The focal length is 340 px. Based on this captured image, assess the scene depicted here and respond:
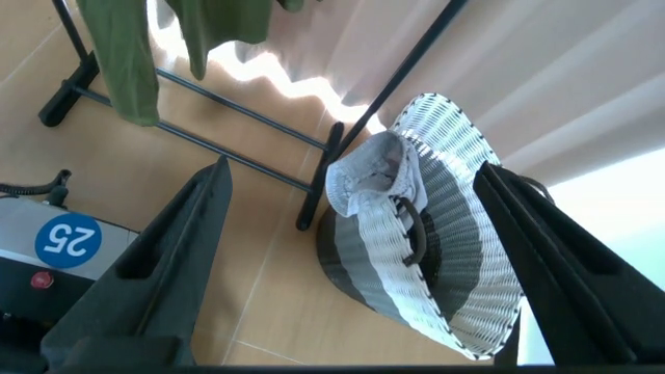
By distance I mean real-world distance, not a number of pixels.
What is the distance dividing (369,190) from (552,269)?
16.77 inches

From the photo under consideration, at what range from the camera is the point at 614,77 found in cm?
74.2

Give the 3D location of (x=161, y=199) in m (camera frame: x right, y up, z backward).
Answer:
(-0.472, -0.034, -0.949)

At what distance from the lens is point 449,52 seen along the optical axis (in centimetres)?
82.7

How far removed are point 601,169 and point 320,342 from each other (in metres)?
0.969

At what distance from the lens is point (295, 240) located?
39.42 inches

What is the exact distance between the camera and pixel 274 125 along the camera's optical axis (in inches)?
41.59

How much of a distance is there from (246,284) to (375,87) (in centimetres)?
67.8

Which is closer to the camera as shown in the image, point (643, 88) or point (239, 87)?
point (643, 88)

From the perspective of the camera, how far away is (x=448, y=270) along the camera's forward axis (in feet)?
2.830

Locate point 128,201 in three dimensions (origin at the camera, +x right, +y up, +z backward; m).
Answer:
(-0.553, -0.036, -0.927)

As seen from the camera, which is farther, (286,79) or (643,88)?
(286,79)

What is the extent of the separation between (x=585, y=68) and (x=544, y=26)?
148mm

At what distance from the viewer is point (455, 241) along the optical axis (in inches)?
34.04

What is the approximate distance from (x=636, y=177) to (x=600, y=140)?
147 mm

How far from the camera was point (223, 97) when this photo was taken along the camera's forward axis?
3.383ft

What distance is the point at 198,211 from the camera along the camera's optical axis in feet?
0.453

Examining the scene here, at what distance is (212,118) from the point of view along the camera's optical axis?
1.013 meters

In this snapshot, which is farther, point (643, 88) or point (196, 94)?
point (196, 94)

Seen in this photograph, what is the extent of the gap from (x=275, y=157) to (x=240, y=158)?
107 mm

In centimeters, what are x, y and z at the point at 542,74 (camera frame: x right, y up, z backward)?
(51.4, 27.3, -80.0)
